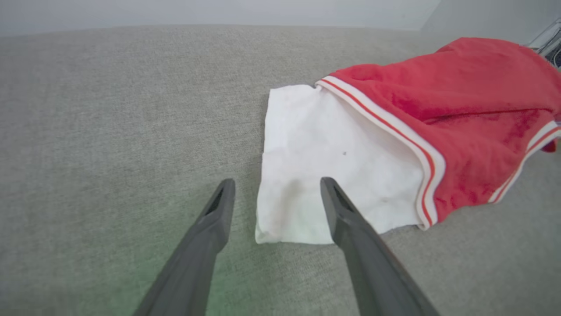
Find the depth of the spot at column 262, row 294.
11.6 centimeters
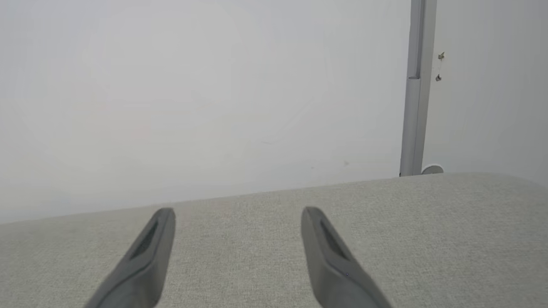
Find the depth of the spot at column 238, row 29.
50.6 centimeters
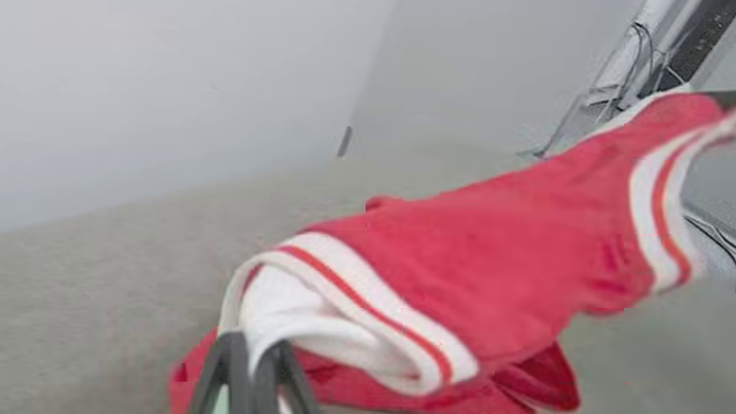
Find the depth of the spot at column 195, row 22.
47.4 centimeters
